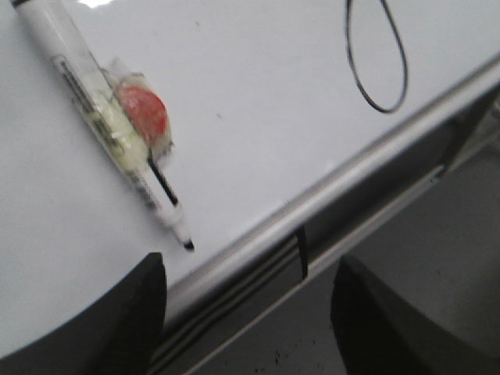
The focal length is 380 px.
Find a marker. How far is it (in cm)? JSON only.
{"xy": [55, 31], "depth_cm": 13.9}
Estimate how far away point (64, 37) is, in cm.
14.1
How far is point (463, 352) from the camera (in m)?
0.070
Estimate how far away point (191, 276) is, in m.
0.230
